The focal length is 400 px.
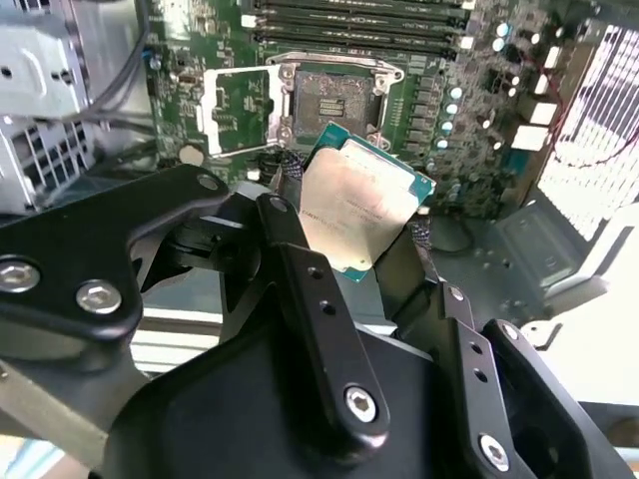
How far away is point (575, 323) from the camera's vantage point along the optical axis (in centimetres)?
23.5

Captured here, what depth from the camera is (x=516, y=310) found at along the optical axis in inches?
10.07

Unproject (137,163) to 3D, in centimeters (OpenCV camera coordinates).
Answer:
(-16.4, -6.8, 35.8)

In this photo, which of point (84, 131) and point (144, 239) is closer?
point (144, 239)

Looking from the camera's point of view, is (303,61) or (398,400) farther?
(303,61)

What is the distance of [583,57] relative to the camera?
0.851 feet

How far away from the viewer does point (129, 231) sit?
0.076 meters

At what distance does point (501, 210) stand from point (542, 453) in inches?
11.85

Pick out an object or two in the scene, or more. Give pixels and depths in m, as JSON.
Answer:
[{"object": "cpu cover", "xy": [235, 101], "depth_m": 0.309}]

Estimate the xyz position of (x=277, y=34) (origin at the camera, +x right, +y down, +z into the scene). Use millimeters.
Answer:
(-29, -143, 278)

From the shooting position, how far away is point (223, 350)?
0.067 metres

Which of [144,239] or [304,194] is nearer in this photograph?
[144,239]

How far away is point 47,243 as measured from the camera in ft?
0.213

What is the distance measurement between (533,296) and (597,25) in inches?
6.92

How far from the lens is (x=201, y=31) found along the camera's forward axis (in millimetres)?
281

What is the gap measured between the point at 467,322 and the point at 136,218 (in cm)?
8.7

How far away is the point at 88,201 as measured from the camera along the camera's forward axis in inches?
3.05

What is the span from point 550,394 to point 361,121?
25.6 centimetres
